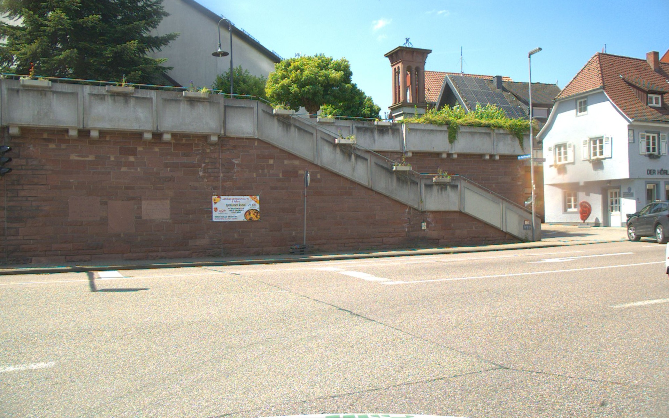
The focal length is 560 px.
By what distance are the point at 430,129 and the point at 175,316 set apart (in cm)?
2011

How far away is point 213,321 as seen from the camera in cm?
743

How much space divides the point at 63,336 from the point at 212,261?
11417 mm

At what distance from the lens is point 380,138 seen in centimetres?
2543

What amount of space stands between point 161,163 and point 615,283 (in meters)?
14.3

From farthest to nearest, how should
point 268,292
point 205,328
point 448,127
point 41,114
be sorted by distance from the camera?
point 448,127
point 41,114
point 268,292
point 205,328

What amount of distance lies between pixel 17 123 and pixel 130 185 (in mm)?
3677

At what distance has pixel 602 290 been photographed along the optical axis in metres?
9.89

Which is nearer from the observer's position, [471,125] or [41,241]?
[41,241]

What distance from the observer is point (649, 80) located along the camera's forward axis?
35182mm

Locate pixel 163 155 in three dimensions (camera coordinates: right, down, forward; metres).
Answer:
(-5.97, -1.61, 19.05)

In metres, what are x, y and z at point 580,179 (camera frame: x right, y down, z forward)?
(14.72, -1.52, 34.39)

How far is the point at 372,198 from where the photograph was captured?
22326mm

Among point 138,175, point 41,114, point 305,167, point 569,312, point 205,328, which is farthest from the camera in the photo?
point 305,167

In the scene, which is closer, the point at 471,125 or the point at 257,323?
the point at 257,323

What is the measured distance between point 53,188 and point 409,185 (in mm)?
12927

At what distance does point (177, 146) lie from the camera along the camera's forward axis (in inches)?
757

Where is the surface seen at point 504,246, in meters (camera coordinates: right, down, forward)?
(6.69, 1.57, 22.82)

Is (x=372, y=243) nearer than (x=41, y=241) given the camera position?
No

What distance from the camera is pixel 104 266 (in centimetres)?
1669

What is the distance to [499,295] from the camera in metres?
9.43

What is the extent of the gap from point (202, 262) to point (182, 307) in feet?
30.5

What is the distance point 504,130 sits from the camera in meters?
28.1
